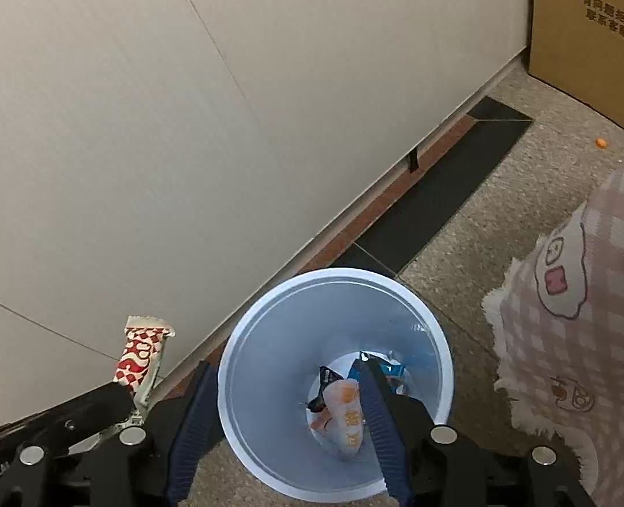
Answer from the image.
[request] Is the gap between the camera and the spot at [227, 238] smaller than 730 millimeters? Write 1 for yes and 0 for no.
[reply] 1
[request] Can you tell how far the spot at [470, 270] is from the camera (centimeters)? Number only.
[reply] 62.0
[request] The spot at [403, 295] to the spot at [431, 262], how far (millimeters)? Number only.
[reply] 328
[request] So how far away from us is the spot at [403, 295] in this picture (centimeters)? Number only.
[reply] 35.4
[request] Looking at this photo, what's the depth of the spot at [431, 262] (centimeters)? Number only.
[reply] 65.1
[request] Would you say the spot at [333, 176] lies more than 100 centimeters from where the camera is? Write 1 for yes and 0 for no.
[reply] 0
